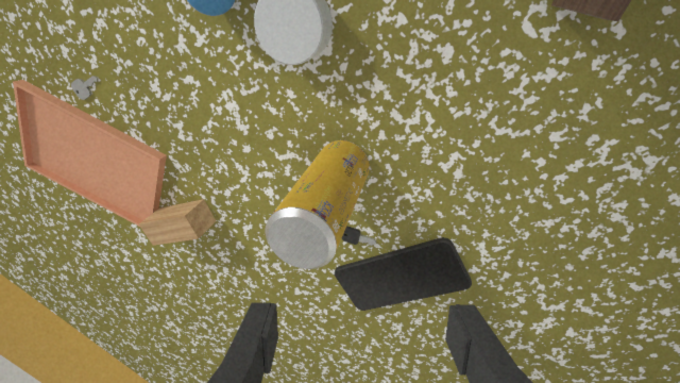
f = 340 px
**Question:** In the end effector's frame, what displacement reaches the key at [83, 87]? Answer in a sentence.
**Answer:** The end effector reaches the key at [83, 87] with its fingertips after moving 29.6 centimetres to the left, 7.5 centimetres up and 29.6 centimetres forward.

**Question:** Would a move to the left bring the gripper in line with the cylinder at [293, 29]? (yes/no)
**Answer:** yes

**Question:** The can at [319, 206] — how much sideways and how much up or down to line up? Answer in a sentence.
**Answer:** To point right at the can at [319, 206], I need to shift 2.2 centimetres to the left and 0.2 centimetres up.

**Question:** gripper has to go left to reach the phone at [405, 275]? (yes/no)
**Answer:** no

